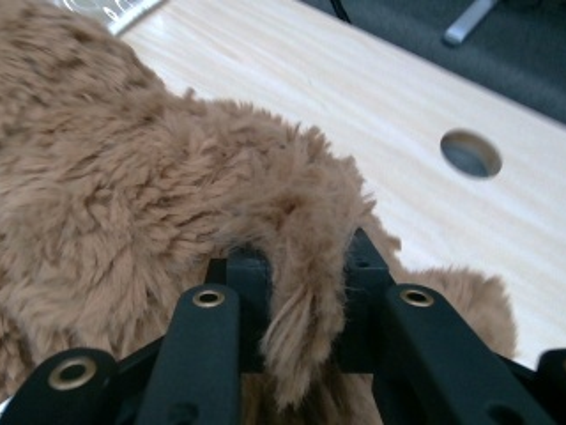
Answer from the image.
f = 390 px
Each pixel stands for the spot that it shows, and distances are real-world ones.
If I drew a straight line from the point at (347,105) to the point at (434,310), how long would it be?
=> About 10.9 inches
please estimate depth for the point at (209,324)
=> About 2.6 inches
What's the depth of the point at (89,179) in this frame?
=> About 4.9 inches
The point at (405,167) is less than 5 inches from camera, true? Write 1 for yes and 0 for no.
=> 0
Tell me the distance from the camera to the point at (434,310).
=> About 2.8 inches
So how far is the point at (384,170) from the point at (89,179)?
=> About 8.7 inches
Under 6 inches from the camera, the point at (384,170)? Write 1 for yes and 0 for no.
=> 0
